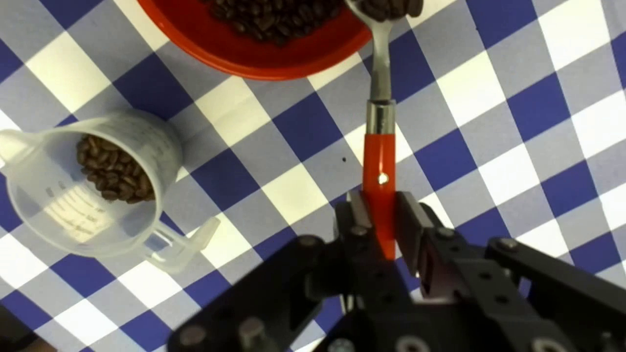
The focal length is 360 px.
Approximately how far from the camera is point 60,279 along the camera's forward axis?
327 millimetres

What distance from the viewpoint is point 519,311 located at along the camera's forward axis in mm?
83

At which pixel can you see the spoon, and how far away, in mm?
(381,117), 158 mm

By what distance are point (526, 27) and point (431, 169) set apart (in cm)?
12.3

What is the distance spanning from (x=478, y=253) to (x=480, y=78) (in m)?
0.197

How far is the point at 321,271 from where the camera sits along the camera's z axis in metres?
0.118

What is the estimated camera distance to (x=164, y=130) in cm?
25.6

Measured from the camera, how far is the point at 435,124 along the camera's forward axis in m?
0.284

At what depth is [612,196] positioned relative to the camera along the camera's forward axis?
32.2 centimetres

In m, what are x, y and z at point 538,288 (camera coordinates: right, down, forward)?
(0.067, 0.033, 0.107)

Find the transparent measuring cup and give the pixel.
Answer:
(152, 129)

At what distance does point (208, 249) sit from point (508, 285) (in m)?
0.271

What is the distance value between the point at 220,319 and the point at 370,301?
0.037 metres

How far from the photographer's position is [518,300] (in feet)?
0.291

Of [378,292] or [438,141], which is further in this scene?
[438,141]

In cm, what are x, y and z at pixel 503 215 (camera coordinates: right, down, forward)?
(17.1, 3.6, 32.3)

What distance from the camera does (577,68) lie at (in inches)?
10.76

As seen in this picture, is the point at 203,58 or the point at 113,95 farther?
the point at 113,95

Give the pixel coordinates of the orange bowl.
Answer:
[244, 56]

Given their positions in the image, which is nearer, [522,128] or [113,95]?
[113,95]
